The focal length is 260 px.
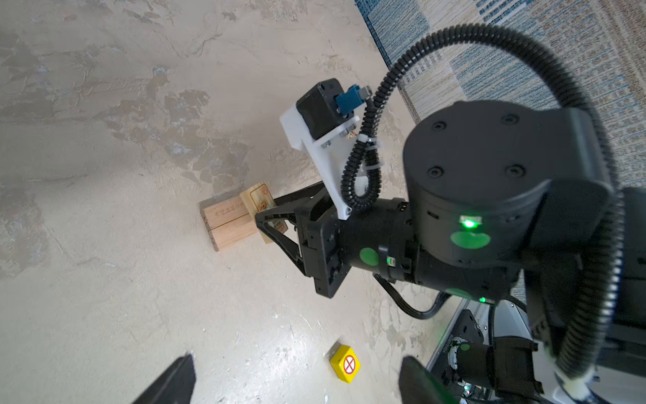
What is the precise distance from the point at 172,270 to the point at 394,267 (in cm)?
22.8

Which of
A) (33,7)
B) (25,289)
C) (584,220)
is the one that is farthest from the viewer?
(33,7)

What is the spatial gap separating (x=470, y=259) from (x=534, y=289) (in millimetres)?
44

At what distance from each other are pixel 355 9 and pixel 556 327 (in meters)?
0.695

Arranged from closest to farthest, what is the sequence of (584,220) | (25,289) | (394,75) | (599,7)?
(584,220) < (394,75) < (25,289) < (599,7)

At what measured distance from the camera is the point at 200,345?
0.267 m

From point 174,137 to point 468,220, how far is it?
0.317 meters

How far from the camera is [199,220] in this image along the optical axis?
11.66 inches

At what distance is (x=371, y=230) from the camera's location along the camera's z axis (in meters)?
0.196

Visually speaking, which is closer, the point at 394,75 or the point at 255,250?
the point at 394,75

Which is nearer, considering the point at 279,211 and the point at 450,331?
the point at 279,211

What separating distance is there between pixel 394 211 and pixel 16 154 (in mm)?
341

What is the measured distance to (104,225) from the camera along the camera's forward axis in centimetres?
23.9

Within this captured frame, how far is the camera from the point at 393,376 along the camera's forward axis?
0.416 meters

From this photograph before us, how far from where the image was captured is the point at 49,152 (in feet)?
0.740

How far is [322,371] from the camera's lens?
346mm

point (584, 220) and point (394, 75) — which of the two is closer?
point (584, 220)

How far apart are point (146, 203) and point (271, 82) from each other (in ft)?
0.855

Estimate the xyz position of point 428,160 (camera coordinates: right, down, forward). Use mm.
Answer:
(48, -18, 125)

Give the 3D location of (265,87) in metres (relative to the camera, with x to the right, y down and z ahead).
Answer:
(-0.094, -0.171, 0.404)

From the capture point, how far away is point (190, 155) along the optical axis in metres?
0.307

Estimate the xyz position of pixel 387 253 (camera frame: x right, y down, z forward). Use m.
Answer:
(0.045, 0.034, 0.190)

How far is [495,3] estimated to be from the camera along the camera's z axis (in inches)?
20.68
